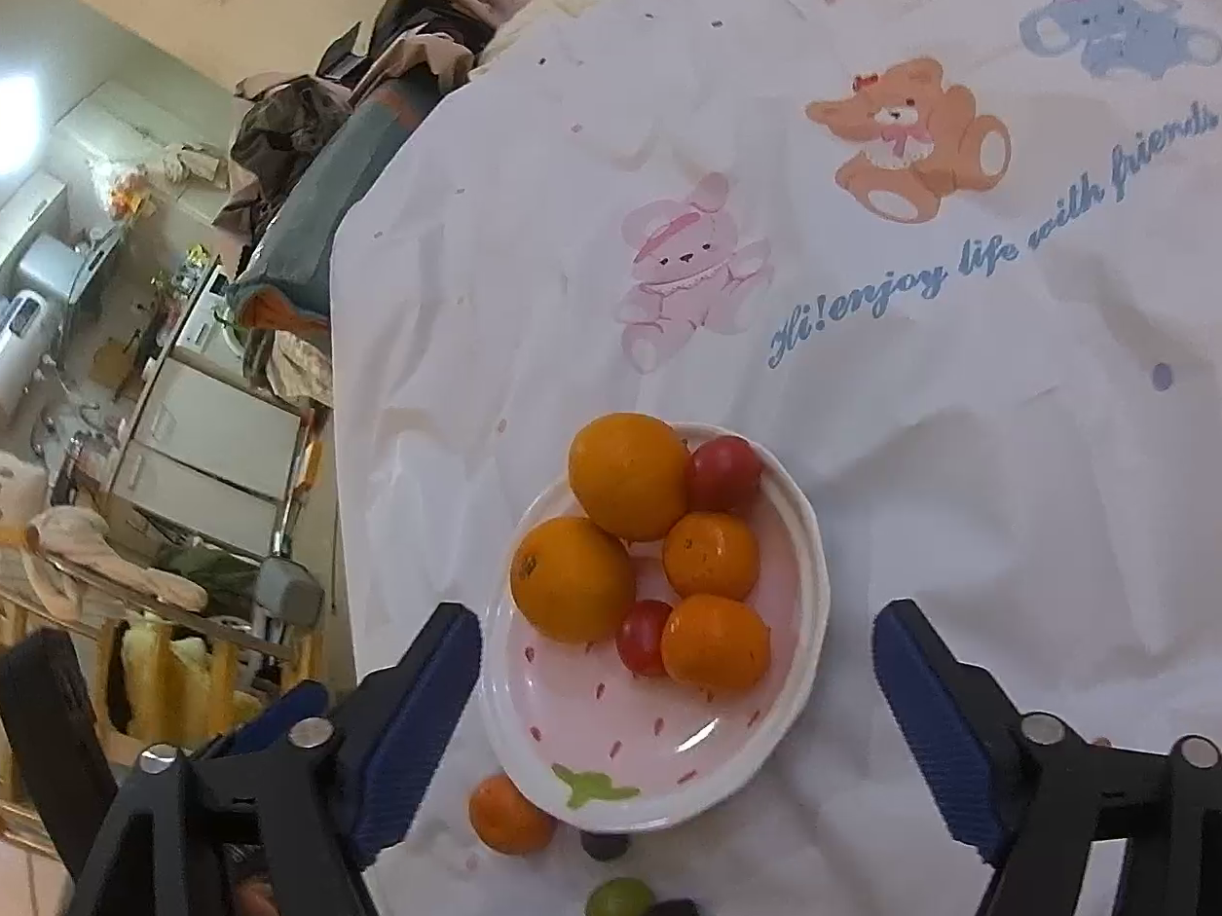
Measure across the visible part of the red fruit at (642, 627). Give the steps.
Real size: about 3.4 cm
Edges: (638, 676), (645, 600)
Size in the image = sqrt((645 - 638)^2 + (676 - 600)^2) = 76 px
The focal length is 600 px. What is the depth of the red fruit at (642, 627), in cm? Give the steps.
Distance = focal length * real size / size in the image = 600 * 3.4 / 76 = 26.8 cm
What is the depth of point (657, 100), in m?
0.457
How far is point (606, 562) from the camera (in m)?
0.274
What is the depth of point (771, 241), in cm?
31.9
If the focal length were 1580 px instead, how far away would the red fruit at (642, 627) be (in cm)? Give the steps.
Distance = focal length * real size / size in the image = 1580 * 3.4 / 76 = 70.7 cm
